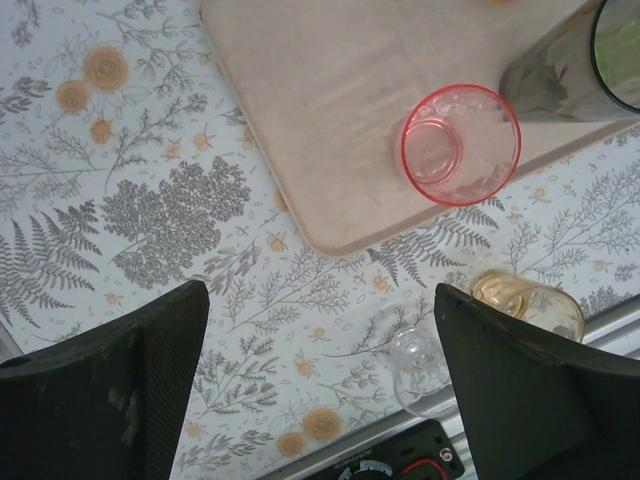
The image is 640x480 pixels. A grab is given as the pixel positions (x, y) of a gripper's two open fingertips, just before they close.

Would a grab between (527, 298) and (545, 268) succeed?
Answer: Yes

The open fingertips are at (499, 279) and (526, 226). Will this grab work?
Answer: No

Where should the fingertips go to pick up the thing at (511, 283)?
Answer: [[531, 301], [548, 268]]

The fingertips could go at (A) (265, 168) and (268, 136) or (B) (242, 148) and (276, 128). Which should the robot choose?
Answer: B

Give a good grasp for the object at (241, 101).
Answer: [[253, 159], [280, 145]]

